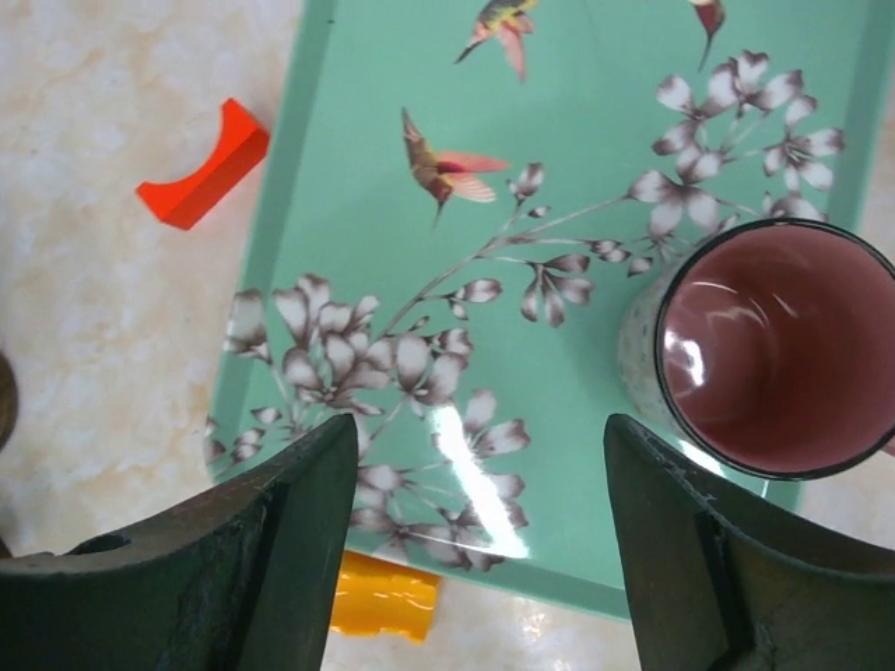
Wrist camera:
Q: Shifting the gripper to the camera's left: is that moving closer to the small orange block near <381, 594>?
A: yes
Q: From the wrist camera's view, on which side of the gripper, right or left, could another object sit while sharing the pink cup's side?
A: right
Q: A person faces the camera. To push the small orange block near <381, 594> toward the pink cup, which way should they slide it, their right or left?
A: left
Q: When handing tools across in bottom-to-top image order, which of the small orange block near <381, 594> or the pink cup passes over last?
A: the pink cup
